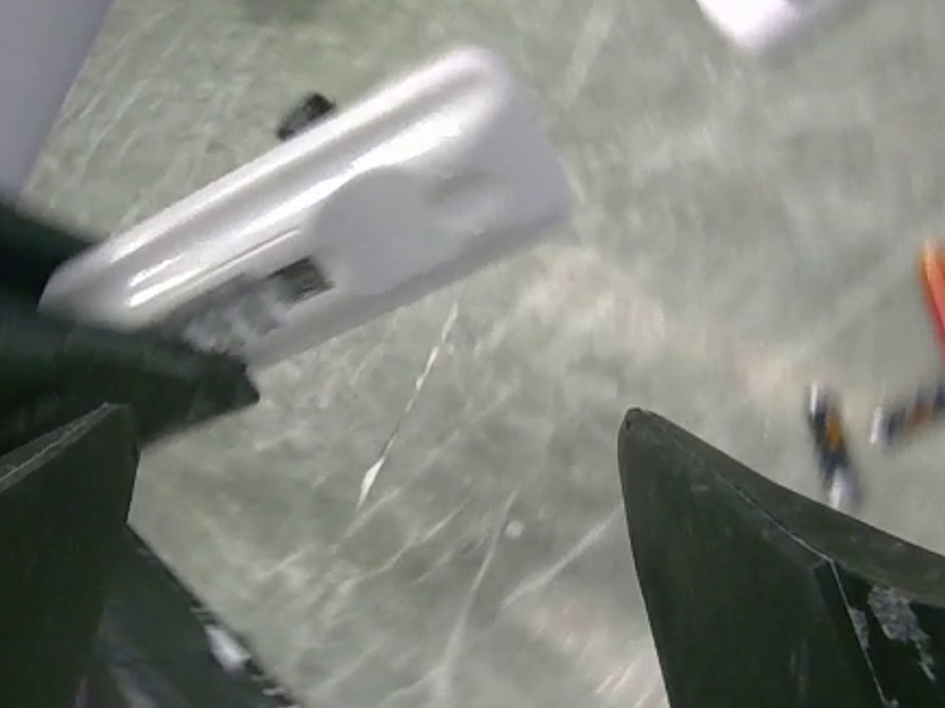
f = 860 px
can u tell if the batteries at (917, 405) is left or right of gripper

Right.

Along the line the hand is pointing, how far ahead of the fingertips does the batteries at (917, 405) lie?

3.5 inches.

